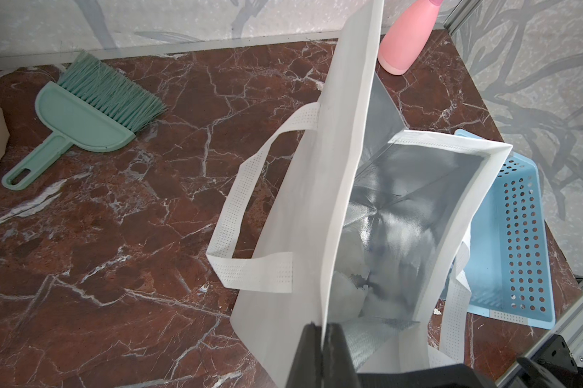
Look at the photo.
Aiming the end effector at the green brush requires, in the camera image, a move up.
The horizontal offset in the image from the tool tip to the green brush is thirty-two centimetres to the left.
